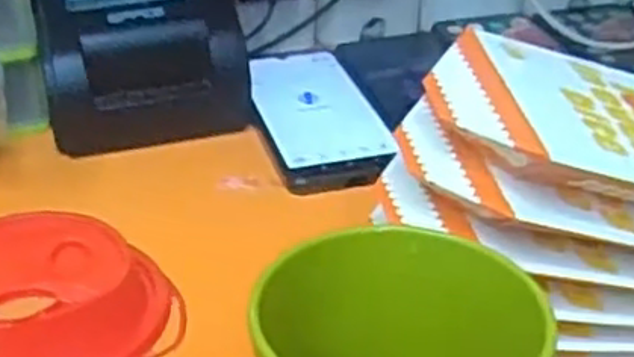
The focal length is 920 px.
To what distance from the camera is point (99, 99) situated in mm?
561

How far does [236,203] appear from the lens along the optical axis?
0.525 meters

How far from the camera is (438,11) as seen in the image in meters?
0.743

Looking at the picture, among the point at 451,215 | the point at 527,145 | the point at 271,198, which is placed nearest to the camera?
the point at 527,145

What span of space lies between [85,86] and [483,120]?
11.23 inches

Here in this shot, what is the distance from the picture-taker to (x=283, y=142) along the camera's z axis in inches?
22.22

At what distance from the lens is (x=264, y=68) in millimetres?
664

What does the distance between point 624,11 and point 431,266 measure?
19.71 inches

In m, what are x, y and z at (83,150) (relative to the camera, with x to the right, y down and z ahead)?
(-0.149, -0.018, 0.576)

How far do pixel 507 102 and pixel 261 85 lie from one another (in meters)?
0.287

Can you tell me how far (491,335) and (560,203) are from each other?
7.8 centimetres

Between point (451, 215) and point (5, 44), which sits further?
point (5, 44)

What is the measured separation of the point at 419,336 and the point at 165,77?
0.305 m

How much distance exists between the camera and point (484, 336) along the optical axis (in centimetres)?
32.4

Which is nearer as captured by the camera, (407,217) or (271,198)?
(407,217)

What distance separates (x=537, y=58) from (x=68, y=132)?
0.965 feet

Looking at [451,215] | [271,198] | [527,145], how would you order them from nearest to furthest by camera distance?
[527,145], [451,215], [271,198]

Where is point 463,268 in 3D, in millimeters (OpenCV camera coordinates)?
(49, 31, 316)

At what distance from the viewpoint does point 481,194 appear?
1.195ft

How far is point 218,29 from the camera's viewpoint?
57.6 centimetres

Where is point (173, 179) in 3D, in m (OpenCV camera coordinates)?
(-0.087, 0.000, 0.551)

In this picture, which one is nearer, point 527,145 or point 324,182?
point 527,145

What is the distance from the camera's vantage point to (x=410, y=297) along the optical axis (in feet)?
1.059
